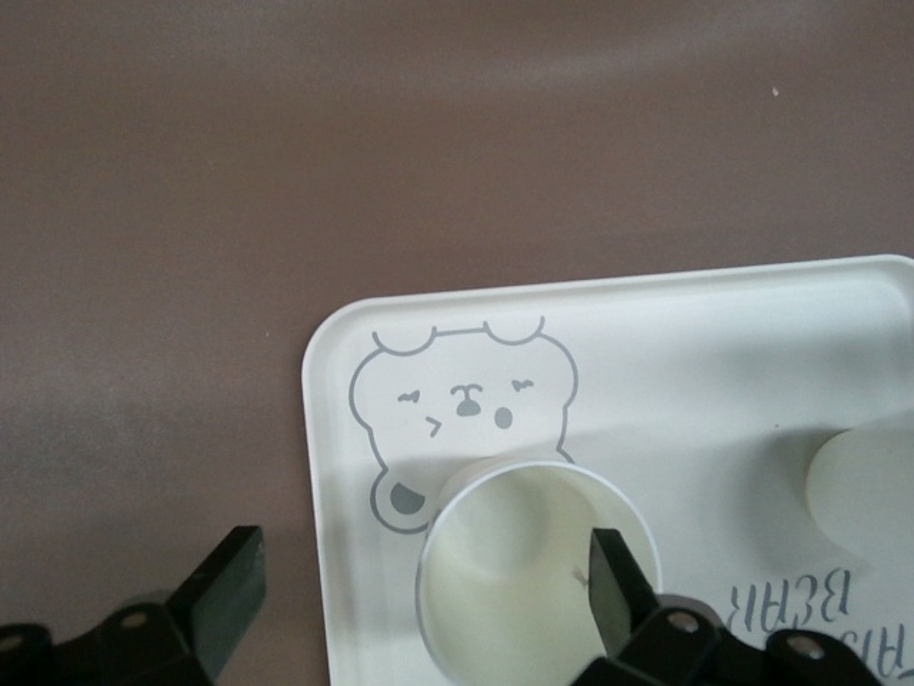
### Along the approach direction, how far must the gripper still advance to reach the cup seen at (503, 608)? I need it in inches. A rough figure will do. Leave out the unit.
3

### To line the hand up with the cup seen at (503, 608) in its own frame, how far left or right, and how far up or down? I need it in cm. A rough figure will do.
3 right, then 6 down

